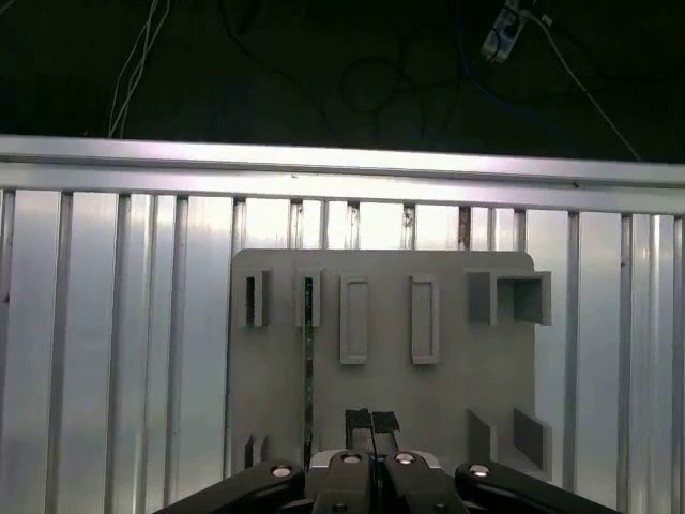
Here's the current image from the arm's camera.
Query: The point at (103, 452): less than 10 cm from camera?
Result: No.
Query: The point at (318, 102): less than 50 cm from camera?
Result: No.
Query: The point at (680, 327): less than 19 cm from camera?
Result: No.
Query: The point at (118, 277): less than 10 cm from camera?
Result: No.
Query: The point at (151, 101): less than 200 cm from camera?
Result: Yes.
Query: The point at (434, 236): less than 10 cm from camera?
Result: No.
